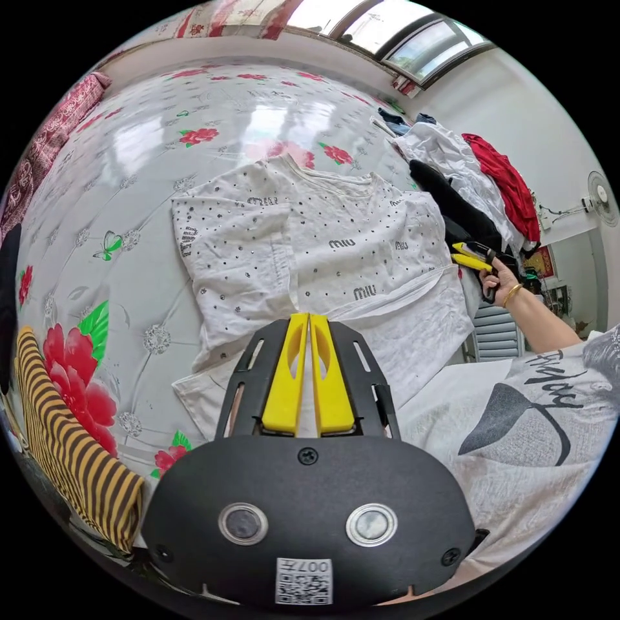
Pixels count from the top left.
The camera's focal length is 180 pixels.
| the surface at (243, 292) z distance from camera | 0.178 metres. |
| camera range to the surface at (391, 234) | 0.287 metres. |
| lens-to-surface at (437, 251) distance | 0.338 metres. |
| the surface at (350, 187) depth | 0.285 metres. |
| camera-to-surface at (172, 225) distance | 0.168 metres. |
